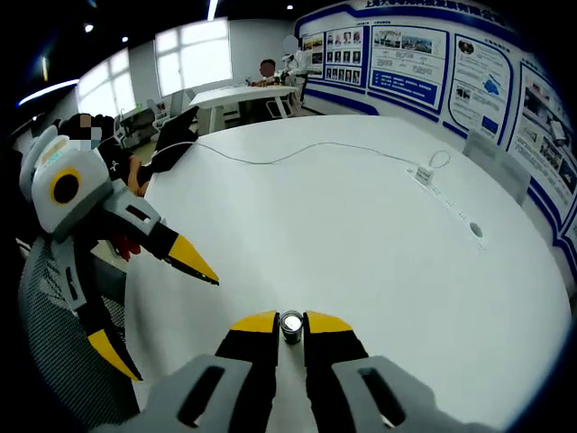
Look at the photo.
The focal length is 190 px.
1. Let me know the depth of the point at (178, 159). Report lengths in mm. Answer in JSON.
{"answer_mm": 434}
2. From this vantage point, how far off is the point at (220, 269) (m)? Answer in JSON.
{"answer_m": 0.211}
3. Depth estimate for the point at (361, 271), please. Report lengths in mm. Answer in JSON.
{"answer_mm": 209}
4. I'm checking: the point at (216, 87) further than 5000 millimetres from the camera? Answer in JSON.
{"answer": false}
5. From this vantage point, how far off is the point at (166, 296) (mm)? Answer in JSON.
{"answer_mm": 180}
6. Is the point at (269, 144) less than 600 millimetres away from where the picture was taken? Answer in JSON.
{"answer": true}
